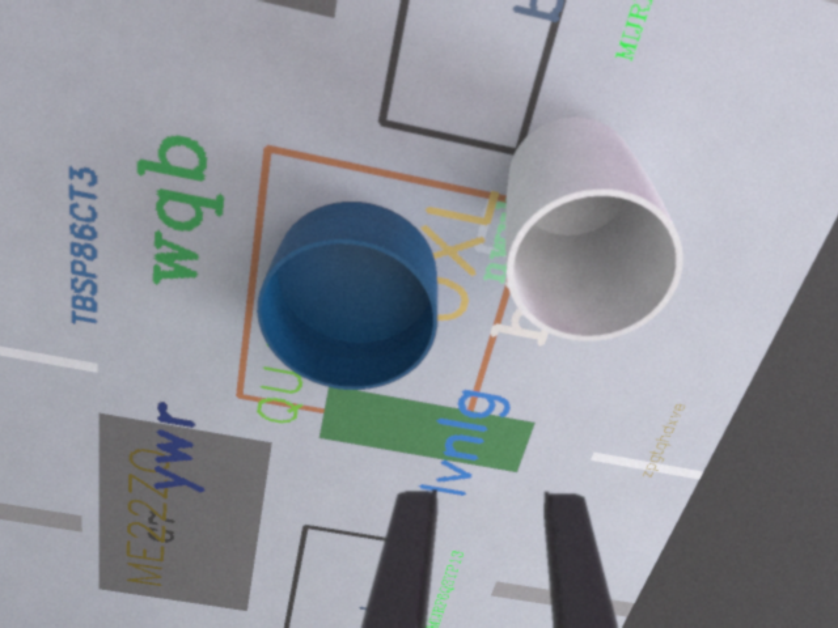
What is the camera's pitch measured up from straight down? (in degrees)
33
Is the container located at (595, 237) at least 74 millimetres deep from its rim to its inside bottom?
Nope.
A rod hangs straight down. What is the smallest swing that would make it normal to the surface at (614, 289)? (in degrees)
88
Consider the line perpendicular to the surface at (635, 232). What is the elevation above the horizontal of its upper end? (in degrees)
4
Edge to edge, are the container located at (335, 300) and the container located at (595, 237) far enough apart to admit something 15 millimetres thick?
Yep.
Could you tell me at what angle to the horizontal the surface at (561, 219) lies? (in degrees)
0
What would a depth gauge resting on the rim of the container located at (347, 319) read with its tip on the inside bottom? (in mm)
21
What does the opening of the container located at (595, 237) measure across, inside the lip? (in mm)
37
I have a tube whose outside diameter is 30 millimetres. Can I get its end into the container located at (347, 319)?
Yep.
